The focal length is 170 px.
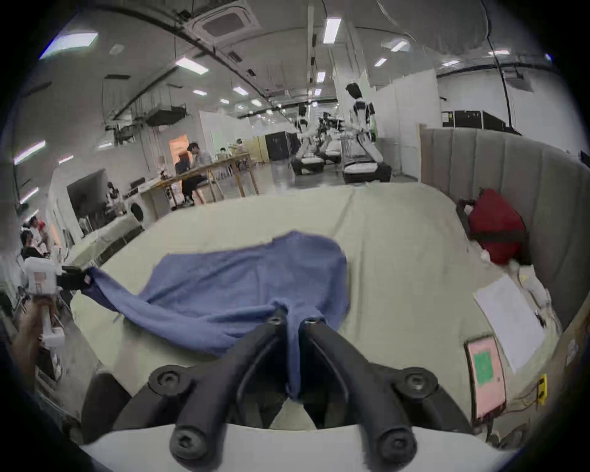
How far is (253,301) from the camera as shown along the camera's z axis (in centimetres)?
34.1

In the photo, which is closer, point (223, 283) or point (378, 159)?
point (223, 283)

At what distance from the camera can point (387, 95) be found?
2.186 metres

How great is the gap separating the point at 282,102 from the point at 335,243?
871.0 cm

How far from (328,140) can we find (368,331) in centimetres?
497.5

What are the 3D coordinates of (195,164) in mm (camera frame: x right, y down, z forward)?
(-1900, -1379, 2806)

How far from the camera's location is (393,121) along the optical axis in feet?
7.862

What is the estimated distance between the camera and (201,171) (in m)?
1.769

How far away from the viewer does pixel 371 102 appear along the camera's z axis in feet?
5.622

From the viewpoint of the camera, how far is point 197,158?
279.6cm

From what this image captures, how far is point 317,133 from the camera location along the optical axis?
3.269 m

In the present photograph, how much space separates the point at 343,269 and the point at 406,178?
2931 millimetres

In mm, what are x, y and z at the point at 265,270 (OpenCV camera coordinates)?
(-72, 83, 419)

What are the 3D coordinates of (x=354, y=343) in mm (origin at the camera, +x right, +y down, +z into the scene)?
(97, 175, 241)

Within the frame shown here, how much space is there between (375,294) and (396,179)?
283.4cm

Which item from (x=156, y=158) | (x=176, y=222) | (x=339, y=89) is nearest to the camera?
(x=176, y=222)

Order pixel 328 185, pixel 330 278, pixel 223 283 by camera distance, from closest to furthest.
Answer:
1. pixel 330 278
2. pixel 223 283
3. pixel 328 185

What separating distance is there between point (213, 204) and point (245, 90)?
23.856 ft

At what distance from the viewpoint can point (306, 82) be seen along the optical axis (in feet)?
18.559

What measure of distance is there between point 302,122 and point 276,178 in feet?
5.005

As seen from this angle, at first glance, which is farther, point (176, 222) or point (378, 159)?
point (378, 159)

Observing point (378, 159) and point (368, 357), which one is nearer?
point (368, 357)

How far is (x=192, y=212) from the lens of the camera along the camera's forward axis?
1.094 metres
